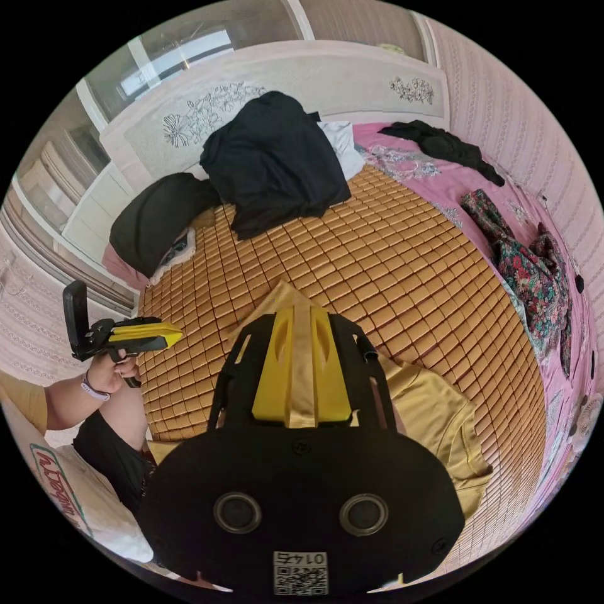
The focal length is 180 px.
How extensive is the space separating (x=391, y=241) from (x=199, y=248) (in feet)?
1.521

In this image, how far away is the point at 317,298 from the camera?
0.297 metres

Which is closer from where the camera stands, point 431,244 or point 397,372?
point 397,372

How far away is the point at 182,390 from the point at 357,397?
0.352m

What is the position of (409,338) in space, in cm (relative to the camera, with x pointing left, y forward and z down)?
(-16.6, 24.4, 5.0)

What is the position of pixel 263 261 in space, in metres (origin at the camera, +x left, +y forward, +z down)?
(0.081, 0.350, -0.093)

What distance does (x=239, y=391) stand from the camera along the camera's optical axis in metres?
0.065

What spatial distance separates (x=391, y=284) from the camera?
283mm

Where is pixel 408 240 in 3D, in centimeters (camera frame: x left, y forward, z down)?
(-21.8, 31.3, -13.7)

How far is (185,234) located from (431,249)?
0.623 meters

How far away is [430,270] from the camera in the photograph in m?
0.278

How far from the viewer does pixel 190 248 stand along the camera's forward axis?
1.289ft

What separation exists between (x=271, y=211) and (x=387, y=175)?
383mm

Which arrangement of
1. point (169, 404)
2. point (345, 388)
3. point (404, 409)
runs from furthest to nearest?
point (169, 404) → point (404, 409) → point (345, 388)

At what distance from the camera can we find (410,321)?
0.831 ft

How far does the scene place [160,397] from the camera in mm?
272

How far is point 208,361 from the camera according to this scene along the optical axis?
0.286m

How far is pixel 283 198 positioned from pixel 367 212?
0.657ft

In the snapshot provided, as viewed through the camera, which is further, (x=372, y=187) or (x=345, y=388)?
(x=372, y=187)

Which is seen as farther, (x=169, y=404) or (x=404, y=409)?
(x=169, y=404)

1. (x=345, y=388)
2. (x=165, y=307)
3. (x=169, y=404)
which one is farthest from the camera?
(x=165, y=307)

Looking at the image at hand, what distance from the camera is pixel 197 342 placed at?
1.003 ft

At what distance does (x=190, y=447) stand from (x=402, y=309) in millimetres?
303
